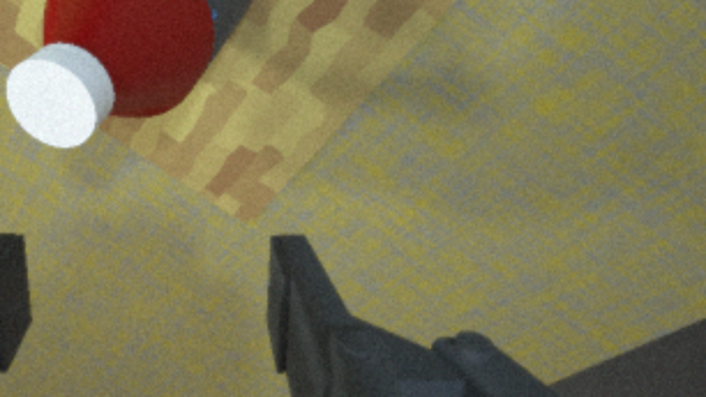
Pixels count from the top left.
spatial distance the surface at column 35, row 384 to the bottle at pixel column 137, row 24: 55.7 centimetres
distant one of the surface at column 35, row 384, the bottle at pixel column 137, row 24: The surface at column 35, row 384
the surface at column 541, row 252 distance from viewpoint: 38.7 centimetres
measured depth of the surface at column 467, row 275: 40.4 centimetres
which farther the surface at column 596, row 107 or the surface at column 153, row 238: The surface at column 153, row 238
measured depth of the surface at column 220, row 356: 48.7 centimetres
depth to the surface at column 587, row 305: 41.1 centimetres
